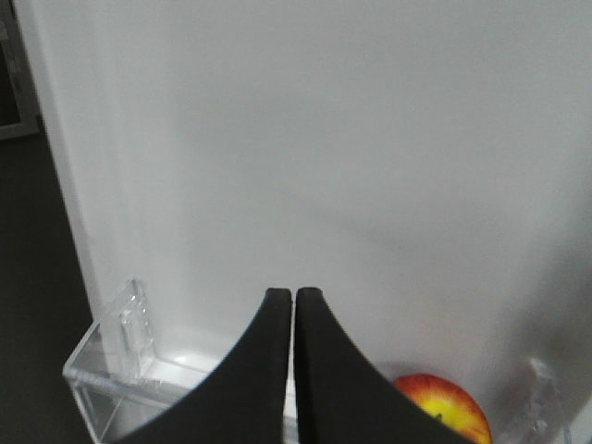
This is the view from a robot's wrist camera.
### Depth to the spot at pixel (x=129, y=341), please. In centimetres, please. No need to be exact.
31

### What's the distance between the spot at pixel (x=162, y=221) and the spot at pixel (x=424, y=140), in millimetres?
166

